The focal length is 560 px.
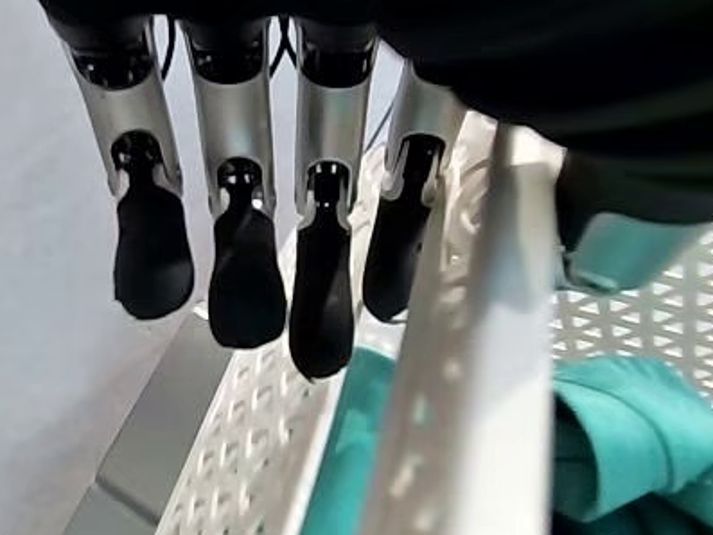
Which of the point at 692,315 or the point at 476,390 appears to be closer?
the point at 476,390

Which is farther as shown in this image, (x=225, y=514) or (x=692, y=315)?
(x=692, y=315)

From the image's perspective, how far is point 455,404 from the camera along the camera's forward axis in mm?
89

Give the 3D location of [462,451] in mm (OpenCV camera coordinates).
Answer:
(15, 27, 84)

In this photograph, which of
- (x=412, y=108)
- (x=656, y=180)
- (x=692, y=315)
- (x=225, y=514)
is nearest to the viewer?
(x=656, y=180)

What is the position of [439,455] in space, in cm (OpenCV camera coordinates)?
(1.2, 2.8, 8.6)

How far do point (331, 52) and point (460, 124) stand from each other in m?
0.029

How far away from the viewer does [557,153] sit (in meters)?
0.101

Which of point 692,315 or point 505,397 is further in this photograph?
point 692,315

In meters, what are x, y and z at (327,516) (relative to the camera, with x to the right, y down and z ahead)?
(-0.009, 0.074, 0.168)

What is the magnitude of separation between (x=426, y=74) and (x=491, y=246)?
3.3 cm

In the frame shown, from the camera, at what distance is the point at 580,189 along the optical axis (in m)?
0.091

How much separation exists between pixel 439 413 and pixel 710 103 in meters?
0.054

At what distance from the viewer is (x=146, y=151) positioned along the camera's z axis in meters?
0.109

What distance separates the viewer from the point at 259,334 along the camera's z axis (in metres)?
0.118

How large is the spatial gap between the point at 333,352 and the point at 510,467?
4.6cm

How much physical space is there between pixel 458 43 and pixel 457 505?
60 millimetres

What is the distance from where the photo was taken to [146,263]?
0.359 feet

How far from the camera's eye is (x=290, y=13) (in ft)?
0.219

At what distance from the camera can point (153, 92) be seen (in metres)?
0.106

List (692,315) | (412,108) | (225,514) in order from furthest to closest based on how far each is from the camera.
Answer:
(692,315) → (225,514) → (412,108)

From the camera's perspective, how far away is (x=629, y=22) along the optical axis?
5.6 centimetres
